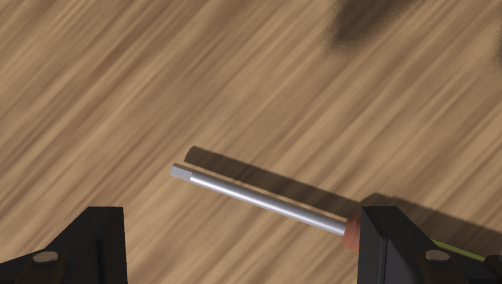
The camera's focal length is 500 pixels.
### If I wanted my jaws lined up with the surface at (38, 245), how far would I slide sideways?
9.8 cm to the left

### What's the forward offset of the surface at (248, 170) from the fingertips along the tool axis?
Around 9.5 cm

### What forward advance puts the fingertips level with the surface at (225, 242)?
Around 8.6 cm

